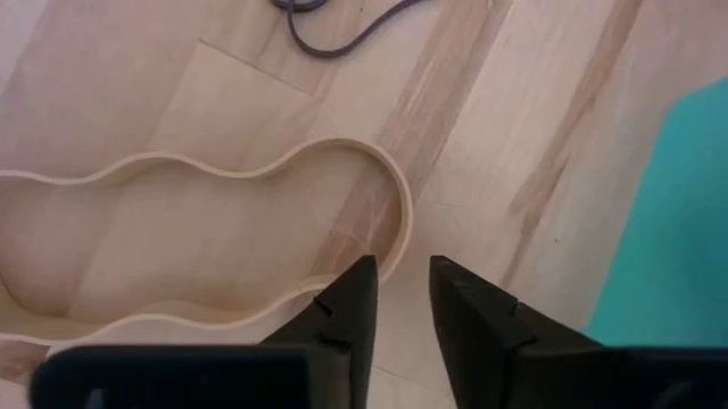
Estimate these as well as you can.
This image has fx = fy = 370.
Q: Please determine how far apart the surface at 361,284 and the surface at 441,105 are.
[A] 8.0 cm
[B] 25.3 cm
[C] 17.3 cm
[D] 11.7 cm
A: [A]
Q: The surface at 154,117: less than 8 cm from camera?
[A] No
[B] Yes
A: [A]
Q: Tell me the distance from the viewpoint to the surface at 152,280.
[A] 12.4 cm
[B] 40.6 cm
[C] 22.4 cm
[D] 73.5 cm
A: [A]
